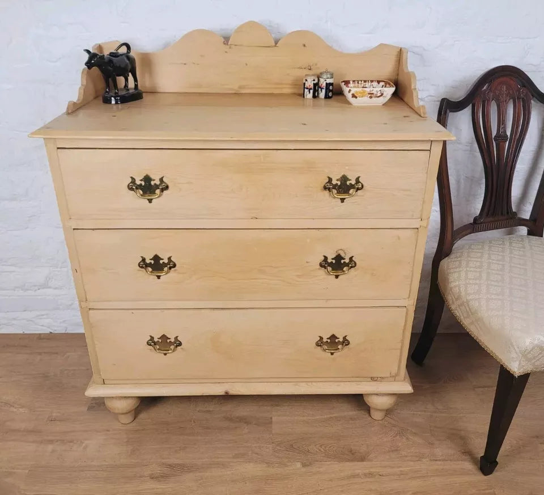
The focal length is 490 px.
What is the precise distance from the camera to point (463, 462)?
5.28 feet

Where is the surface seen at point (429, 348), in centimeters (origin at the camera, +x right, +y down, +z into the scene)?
(64, 41, 198)

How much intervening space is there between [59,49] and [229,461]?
1.52 metres

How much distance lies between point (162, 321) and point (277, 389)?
459mm

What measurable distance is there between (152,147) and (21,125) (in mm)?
815

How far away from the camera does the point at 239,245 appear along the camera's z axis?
56.1 inches

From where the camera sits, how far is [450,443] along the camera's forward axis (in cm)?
167

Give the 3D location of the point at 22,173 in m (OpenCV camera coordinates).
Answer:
(-0.96, -0.29, 1.88)

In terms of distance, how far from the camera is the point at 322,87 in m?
1.64

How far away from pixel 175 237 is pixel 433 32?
115 cm

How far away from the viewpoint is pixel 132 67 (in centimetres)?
156

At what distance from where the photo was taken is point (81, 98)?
1500 mm

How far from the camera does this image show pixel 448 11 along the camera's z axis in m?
1.68

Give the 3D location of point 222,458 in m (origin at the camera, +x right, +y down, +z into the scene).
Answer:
(-0.17, 0.70, 1.62)

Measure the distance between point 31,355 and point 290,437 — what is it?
1.17 metres

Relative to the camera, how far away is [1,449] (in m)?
1.64

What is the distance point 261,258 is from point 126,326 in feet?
1.62

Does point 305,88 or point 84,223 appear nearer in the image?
point 84,223

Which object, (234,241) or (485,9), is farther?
(485,9)

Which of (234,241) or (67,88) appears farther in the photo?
(67,88)

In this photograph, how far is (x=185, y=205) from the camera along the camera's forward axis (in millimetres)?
1361
